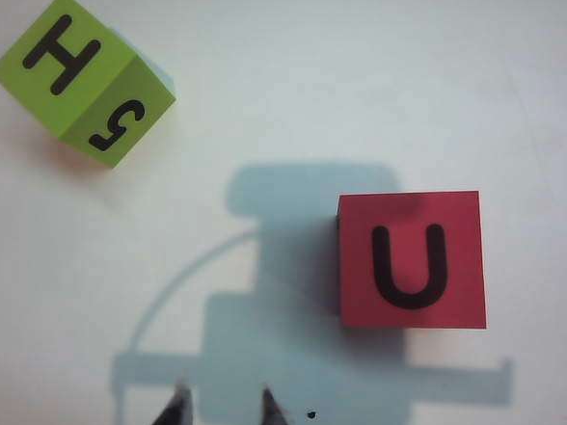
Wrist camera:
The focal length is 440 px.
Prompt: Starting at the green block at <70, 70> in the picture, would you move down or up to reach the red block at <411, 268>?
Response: down

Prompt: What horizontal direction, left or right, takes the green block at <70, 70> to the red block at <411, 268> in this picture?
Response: right

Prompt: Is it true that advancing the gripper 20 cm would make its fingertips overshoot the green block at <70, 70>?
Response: yes

